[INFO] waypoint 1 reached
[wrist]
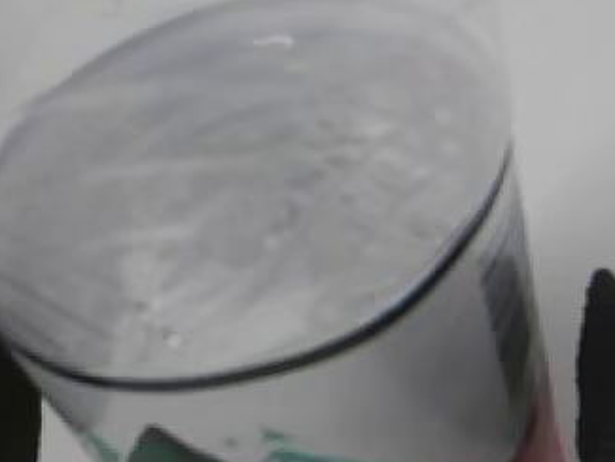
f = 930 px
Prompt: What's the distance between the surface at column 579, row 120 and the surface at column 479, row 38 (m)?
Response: 0.053 metres

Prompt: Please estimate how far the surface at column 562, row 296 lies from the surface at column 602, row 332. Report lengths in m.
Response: 0.133 metres

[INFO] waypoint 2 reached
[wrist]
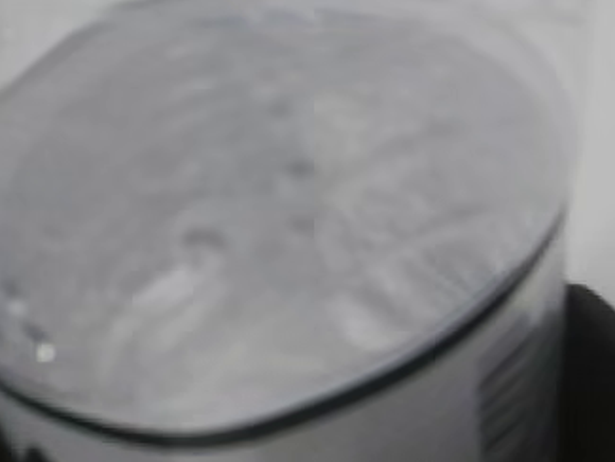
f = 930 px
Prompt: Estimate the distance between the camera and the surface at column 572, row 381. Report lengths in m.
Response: 0.104 metres

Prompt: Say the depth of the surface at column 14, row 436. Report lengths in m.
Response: 0.094 metres

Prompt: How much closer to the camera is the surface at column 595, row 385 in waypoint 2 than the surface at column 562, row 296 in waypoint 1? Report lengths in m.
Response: 0.143 metres

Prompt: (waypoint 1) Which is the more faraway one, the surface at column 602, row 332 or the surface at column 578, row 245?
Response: the surface at column 578, row 245

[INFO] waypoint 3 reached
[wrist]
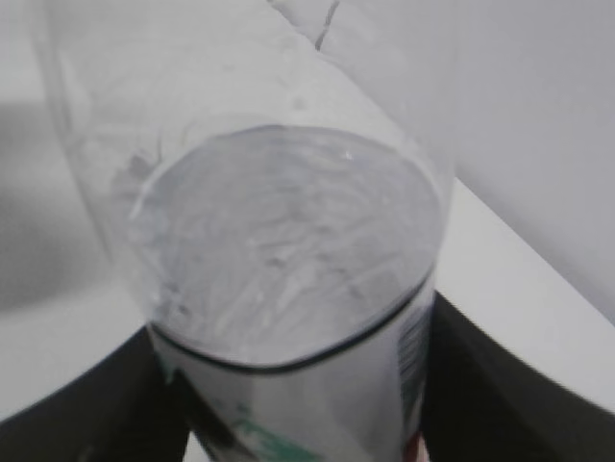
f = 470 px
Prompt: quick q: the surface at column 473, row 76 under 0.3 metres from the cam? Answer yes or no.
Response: no

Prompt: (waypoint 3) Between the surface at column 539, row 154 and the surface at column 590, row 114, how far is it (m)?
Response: 0.047 metres

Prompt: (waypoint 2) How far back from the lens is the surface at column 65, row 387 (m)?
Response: 0.108 metres

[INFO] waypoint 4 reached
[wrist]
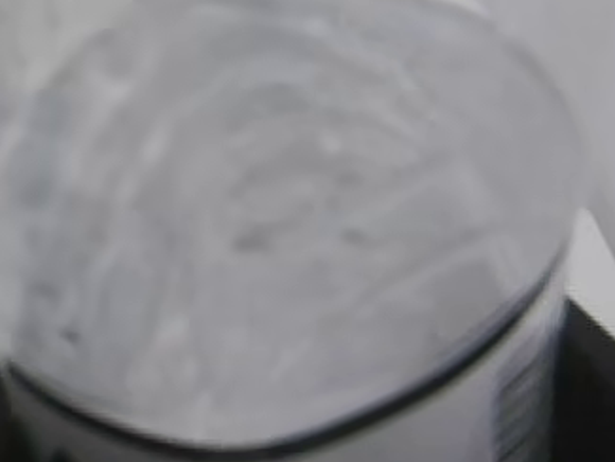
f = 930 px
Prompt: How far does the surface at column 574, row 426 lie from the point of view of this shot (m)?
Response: 0.092 metres

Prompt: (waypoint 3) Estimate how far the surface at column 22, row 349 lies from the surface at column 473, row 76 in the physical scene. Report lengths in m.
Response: 0.375 metres

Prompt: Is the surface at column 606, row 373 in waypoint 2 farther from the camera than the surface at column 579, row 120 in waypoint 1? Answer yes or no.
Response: no

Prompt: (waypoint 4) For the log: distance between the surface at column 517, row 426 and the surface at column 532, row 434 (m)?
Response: 0.005 metres

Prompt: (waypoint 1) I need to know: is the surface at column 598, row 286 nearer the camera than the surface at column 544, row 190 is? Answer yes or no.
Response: yes

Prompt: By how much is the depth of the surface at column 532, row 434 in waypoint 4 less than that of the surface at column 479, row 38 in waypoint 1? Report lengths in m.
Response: 0.213 metres

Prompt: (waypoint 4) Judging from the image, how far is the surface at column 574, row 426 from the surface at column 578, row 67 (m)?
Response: 0.361 metres

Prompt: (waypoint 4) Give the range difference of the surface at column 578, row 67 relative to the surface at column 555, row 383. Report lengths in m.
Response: 0.329 metres

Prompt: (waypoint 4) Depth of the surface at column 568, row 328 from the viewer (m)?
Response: 0.105 metres

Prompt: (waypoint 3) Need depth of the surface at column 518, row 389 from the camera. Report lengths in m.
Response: 0.073 metres

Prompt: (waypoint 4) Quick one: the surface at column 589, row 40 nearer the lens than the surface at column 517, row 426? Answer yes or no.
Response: no

